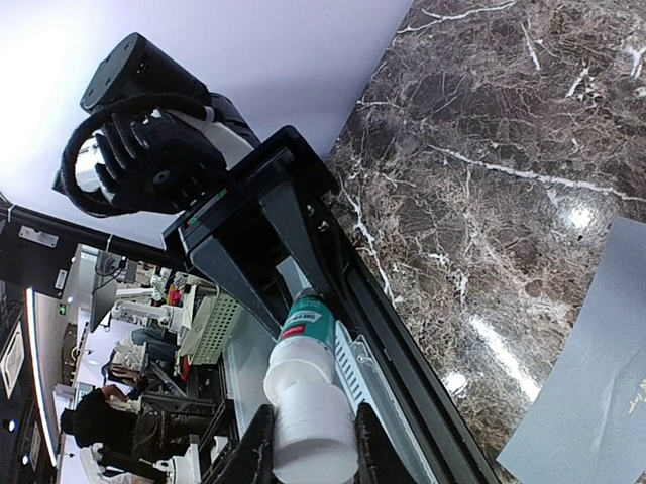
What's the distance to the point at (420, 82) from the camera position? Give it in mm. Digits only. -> 465
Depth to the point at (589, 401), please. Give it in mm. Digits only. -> 174
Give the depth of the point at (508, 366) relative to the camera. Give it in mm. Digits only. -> 249
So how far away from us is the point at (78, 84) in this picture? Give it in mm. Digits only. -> 499
